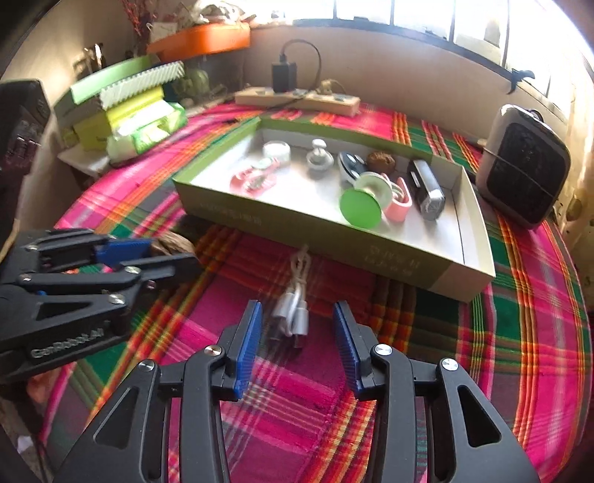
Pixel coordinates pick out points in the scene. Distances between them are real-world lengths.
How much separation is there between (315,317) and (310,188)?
119 mm

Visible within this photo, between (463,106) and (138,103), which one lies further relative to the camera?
(463,106)

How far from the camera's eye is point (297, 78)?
1.527ft

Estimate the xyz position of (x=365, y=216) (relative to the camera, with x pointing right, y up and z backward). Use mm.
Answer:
(50, 23, -156)

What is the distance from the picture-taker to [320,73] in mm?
437

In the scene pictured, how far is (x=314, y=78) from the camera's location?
17.76 inches

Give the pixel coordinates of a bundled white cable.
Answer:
(293, 316)

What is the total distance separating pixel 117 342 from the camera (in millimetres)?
65

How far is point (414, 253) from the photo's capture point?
0.116 meters

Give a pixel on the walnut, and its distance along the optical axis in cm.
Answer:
[174, 243], 12.6 cm

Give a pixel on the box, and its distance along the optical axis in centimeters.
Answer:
[371,256], 13.1 centimeters

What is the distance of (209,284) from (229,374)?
81 mm

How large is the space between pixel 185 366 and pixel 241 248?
0.335 feet

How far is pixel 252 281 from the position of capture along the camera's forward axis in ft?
0.466

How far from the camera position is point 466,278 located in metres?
0.112

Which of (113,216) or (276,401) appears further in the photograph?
(113,216)

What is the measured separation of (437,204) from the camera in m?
0.162

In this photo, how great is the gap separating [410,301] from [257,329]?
0.316ft

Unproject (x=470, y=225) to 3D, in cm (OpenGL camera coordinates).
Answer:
(14.7, 2.0, -15.1)

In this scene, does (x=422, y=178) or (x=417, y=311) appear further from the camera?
(x=422, y=178)
